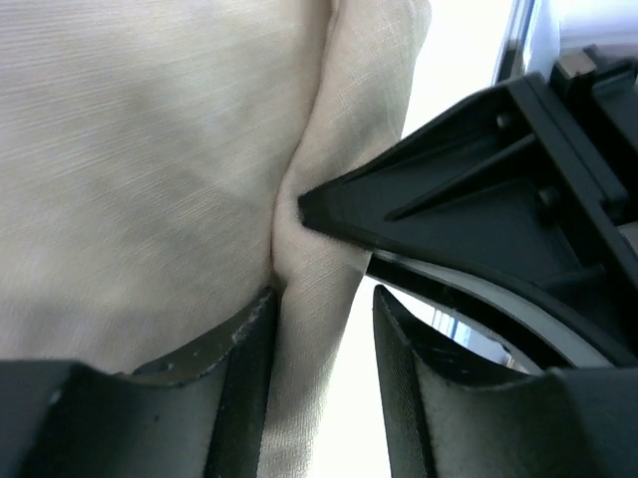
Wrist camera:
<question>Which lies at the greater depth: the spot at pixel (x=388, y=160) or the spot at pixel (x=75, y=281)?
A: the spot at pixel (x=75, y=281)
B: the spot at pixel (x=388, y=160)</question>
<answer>B</answer>
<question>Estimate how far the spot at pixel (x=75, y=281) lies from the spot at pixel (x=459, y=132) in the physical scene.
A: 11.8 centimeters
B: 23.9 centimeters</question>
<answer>A</answer>
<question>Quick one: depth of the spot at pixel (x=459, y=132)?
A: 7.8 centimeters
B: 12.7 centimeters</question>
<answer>B</answer>
